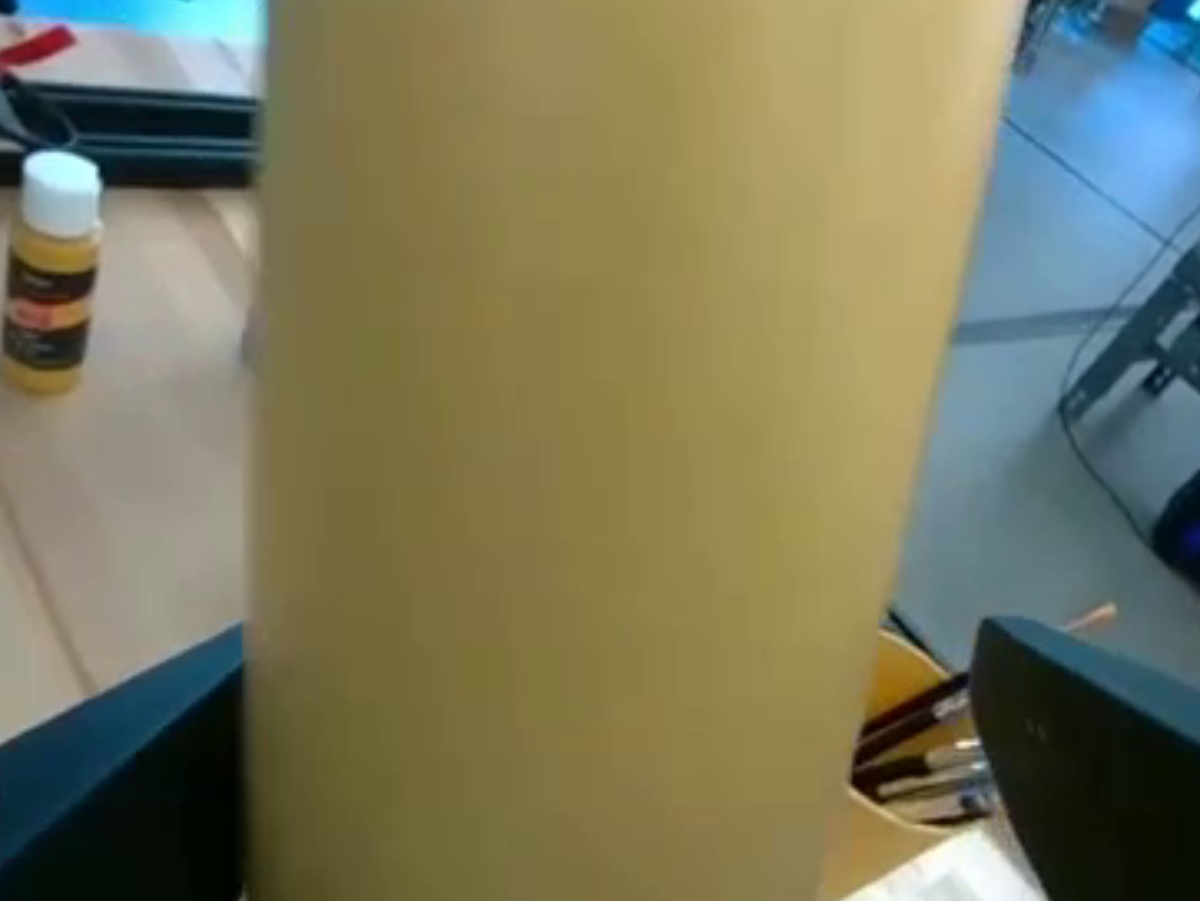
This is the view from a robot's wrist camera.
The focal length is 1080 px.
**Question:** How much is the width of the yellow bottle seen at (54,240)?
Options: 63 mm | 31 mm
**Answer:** 31 mm

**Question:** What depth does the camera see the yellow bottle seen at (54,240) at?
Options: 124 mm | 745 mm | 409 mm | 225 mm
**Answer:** 409 mm

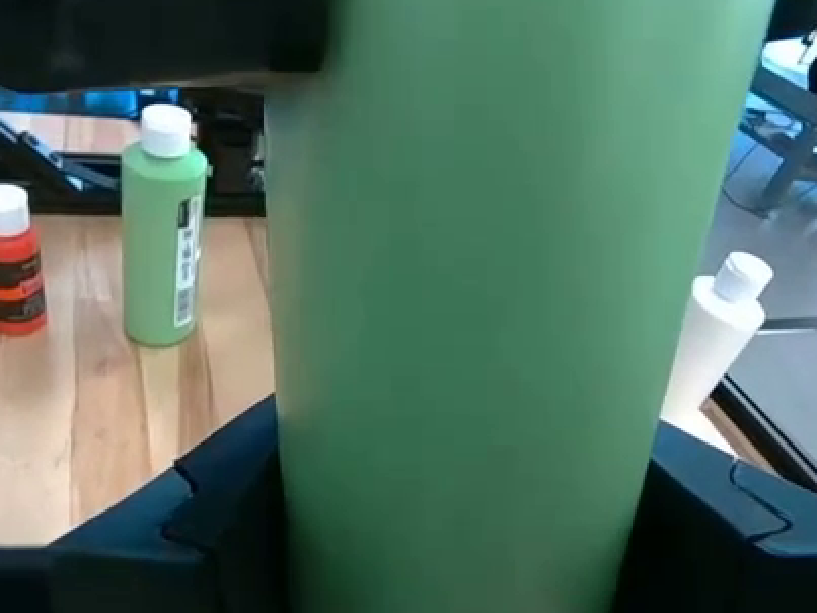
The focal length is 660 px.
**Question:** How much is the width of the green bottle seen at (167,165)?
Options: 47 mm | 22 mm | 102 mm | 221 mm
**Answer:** 47 mm

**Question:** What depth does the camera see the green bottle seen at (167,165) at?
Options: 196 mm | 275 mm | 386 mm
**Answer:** 386 mm

